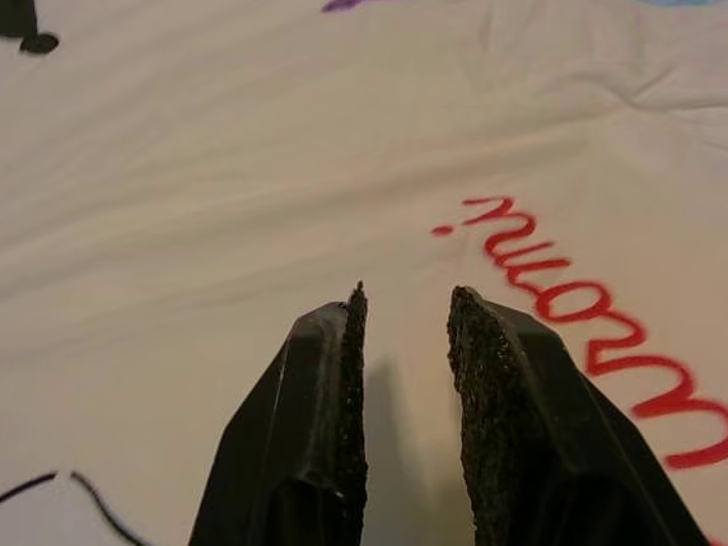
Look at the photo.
When you look at this picture and think about how far things are from the camera, which would you say is nearer, the spot at (x=526, y=15) or the spot at (x=463, y=271)?
the spot at (x=463, y=271)
whether the spot at (x=525, y=306) is farther from the viewer than the spot at (x=553, y=442)
Return a boolean.
true
Which is farther from the spot the photo was taken from, the spot at (x=135, y=519) or the spot at (x=484, y=494)?
the spot at (x=135, y=519)
